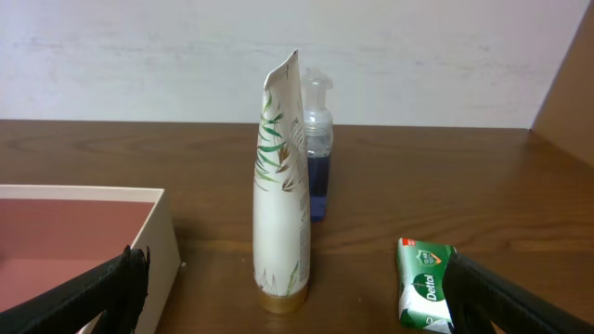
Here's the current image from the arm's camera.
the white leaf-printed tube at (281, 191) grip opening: 3.7 cm
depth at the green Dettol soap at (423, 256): 29.0 cm
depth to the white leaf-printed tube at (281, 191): 20.1 cm
